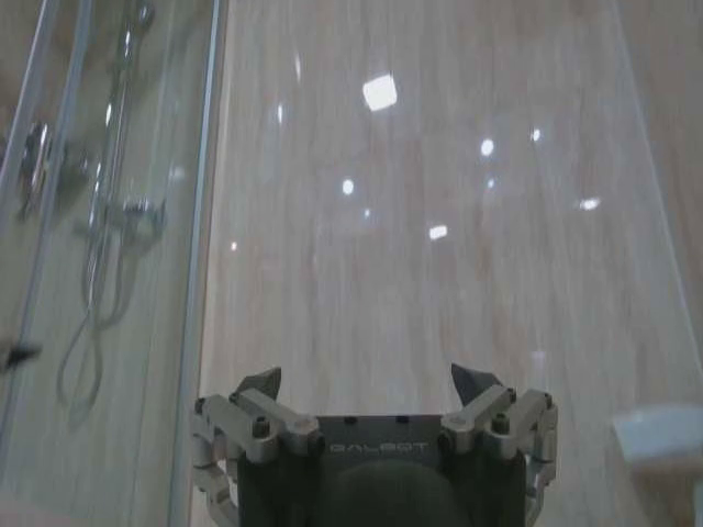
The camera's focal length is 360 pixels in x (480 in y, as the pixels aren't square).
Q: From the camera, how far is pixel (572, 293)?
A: about 0.624 meters
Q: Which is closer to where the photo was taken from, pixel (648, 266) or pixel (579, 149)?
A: pixel (648, 266)
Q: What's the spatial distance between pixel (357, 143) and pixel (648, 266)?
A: about 0.629 meters
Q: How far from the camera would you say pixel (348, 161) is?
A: about 0.907 meters
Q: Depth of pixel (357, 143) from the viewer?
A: about 0.911 meters
